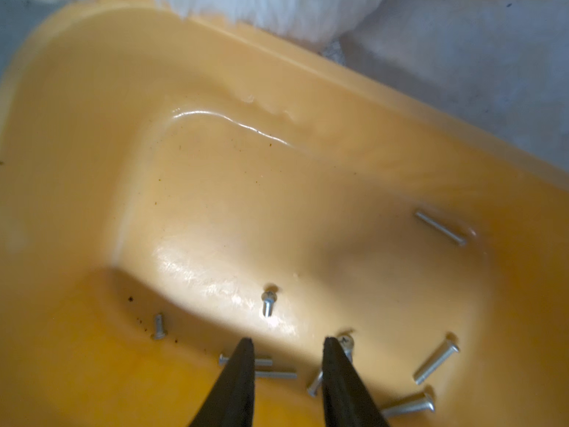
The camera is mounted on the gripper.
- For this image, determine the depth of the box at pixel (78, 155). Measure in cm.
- roughly 10.3 cm
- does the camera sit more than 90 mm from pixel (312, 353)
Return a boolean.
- true
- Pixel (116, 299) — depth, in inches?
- roughly 5.7 in
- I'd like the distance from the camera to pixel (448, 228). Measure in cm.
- roughly 15.1 cm
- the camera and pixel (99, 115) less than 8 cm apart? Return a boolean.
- false
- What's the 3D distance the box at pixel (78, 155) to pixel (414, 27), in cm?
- roughly 18.8 cm
